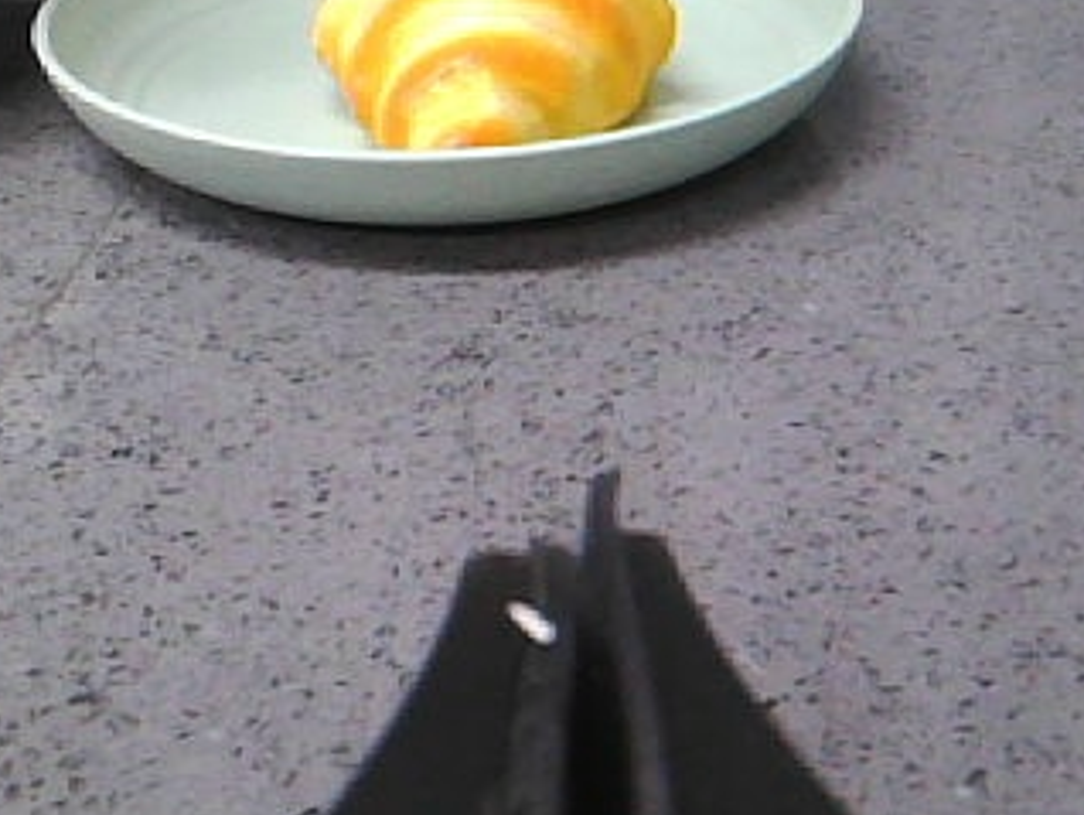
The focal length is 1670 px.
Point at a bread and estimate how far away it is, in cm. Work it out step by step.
Location: (499, 18)
Endpoints: (314, 27), (674, 6)
Apparent size = √((674 - 314)² + (27 - 6)²) = 361 px
Physical size ≈ 8.3 cm
Distance = focal length × physical size / apparent size = 1670 × 8.3 / 361 = 38.4 cm
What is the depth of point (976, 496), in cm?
26.6
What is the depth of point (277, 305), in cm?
32.8
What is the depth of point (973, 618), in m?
0.239
